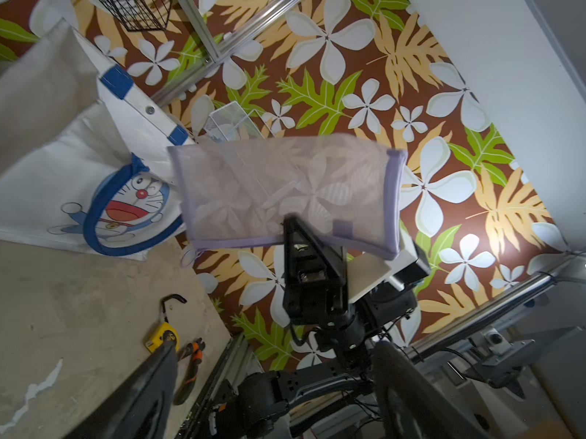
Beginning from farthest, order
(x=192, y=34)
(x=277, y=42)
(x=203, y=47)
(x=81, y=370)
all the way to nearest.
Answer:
(x=277, y=42) → (x=203, y=47) → (x=192, y=34) → (x=81, y=370)

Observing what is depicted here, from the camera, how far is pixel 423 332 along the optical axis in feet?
2.434

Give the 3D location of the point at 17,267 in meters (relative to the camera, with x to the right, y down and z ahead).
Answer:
(-0.370, 0.061, 0.305)

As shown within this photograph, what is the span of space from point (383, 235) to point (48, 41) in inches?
17.79

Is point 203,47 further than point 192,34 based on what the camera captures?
Yes

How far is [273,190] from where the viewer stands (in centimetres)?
25.4

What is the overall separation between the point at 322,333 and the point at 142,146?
0.449 m

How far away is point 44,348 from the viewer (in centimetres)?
29.0

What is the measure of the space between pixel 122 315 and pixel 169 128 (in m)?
0.336

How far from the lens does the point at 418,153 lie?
2.397 ft

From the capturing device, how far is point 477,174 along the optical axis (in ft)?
2.371

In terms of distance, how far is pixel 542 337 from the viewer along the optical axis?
2.059 feet

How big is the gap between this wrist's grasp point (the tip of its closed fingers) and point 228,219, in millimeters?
187

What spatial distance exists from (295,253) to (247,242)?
54mm

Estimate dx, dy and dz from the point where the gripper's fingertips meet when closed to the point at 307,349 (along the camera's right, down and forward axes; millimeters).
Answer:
(50, 329, 676)

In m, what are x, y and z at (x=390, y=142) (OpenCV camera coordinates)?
(0.282, -0.210, 0.735)

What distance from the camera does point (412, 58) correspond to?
0.729 meters

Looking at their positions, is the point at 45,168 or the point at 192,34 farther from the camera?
the point at 192,34

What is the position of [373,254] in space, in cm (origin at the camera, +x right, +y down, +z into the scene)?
(8.0, 3.3, 25.7)

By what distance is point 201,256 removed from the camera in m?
0.785

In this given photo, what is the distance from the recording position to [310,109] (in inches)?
29.48

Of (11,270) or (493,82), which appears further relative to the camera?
(493,82)

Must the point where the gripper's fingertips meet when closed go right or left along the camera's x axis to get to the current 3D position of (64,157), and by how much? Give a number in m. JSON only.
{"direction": "left", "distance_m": 0.270}

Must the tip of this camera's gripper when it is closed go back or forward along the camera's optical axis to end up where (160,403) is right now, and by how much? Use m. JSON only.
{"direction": "back", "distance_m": 0.017}

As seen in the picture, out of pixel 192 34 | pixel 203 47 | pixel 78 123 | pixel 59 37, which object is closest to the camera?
pixel 78 123

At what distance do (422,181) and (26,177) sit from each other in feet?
2.711

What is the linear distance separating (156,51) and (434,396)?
825mm
